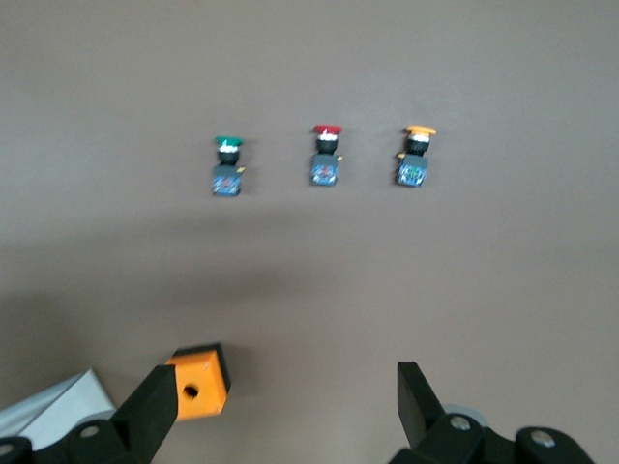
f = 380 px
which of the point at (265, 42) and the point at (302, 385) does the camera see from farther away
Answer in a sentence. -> I think the point at (302, 385).
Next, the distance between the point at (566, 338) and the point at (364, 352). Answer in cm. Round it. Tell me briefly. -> About 31 centimetres, straight-line.
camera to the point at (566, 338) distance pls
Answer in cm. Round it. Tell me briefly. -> Approximately 57 centimetres.
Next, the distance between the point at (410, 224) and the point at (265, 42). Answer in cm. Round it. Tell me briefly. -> roughly 32 centimetres
